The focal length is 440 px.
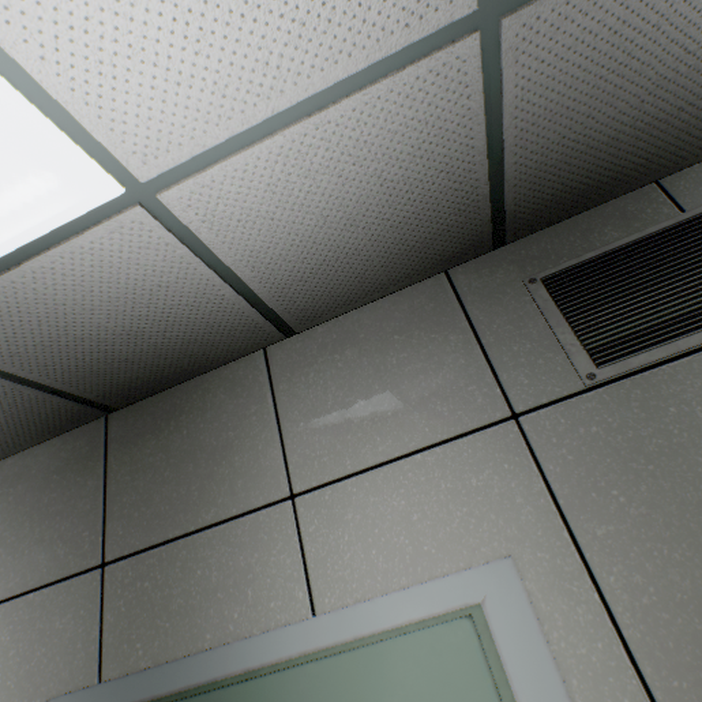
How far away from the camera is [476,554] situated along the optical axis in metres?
1.50

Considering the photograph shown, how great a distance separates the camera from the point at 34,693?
181 cm

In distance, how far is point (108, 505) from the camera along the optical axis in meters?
2.04

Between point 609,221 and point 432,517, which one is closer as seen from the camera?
point 432,517

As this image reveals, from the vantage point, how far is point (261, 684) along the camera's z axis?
1.55 metres

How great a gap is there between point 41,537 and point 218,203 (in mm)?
1872

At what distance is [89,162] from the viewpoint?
106cm

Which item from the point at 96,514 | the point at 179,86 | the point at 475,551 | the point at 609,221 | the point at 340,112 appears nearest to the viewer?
the point at 179,86

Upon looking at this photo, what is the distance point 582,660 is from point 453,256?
55.8 inches

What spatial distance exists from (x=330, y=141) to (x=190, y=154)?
38 cm

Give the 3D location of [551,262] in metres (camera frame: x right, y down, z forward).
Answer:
(0.83, -0.37, 1.79)

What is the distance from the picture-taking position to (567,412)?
1.57 meters

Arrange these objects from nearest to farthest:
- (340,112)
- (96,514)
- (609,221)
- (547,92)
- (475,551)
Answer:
(340,112), (547,92), (475,551), (609,221), (96,514)

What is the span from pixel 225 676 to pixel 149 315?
4.32ft

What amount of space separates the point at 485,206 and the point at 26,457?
257 cm

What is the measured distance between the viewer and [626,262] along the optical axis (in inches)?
66.3

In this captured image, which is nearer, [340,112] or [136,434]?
[340,112]

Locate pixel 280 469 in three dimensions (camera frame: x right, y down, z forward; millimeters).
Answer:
(-295, 487, 1834)

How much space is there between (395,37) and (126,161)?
73 centimetres

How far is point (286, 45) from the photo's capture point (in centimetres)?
95

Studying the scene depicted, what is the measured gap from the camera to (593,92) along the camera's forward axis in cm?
129

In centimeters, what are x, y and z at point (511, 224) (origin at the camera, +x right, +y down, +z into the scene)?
(65, -52, 175)

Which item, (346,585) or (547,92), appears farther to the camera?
(346,585)
